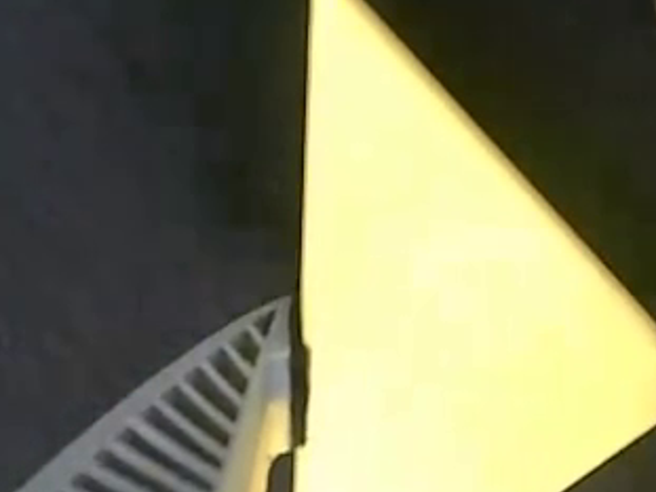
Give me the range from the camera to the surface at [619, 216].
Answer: Roughly 11.6 cm from the viewpoint.
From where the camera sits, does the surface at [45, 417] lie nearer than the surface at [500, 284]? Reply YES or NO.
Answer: NO
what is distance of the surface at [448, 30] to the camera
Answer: It's 10.3 cm away.
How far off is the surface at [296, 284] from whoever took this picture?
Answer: Its depth is about 12.2 cm.
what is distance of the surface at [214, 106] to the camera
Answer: Close to 10.9 cm.
